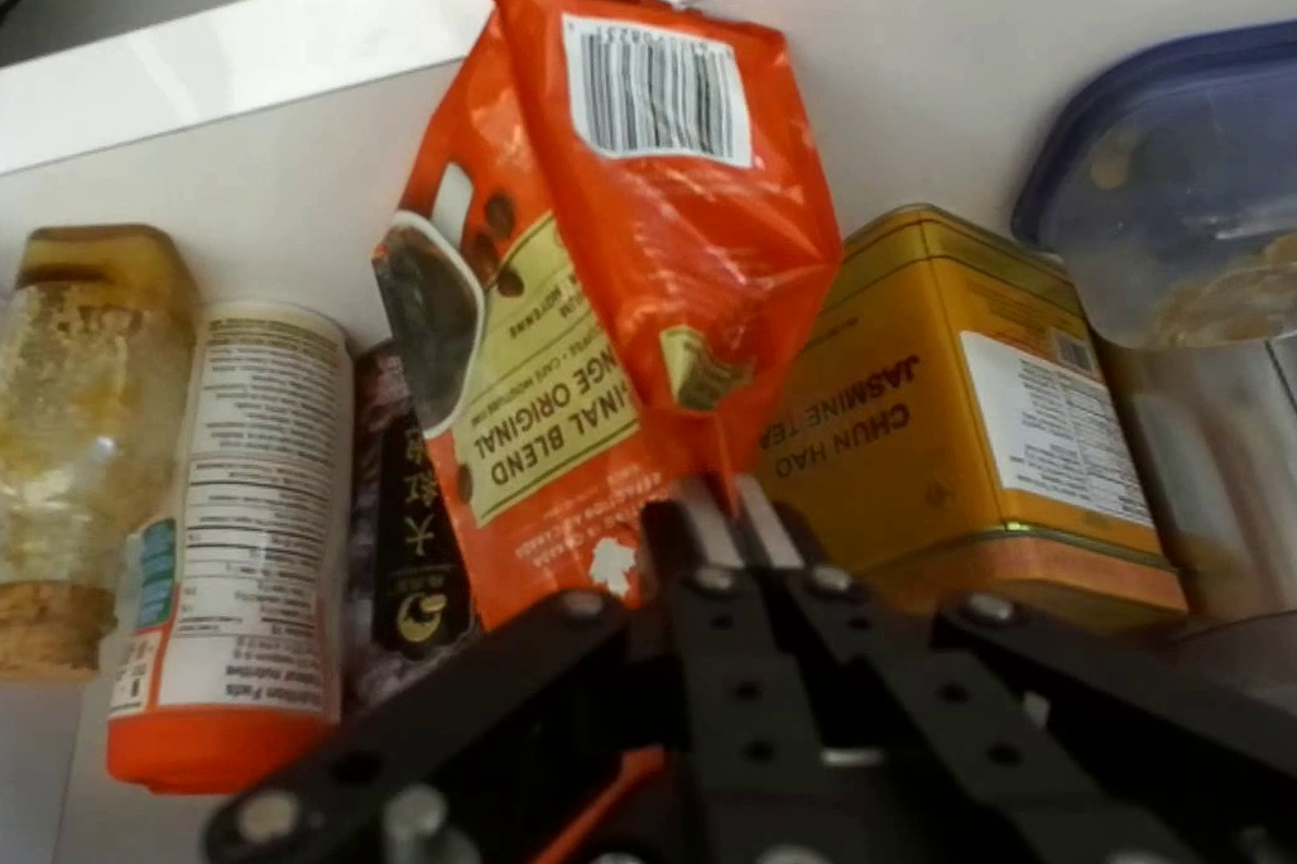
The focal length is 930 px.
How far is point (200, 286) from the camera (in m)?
0.278
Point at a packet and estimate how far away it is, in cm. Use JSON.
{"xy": [541, 451], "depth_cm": 18.3}
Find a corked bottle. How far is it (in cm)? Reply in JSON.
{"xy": [81, 440], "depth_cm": 23.2}
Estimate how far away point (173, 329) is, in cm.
25.9
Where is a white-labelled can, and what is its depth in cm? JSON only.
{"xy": [236, 516], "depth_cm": 25.6}
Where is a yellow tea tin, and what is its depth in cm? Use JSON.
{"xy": [931, 412], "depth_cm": 24.5}
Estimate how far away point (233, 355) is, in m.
0.275
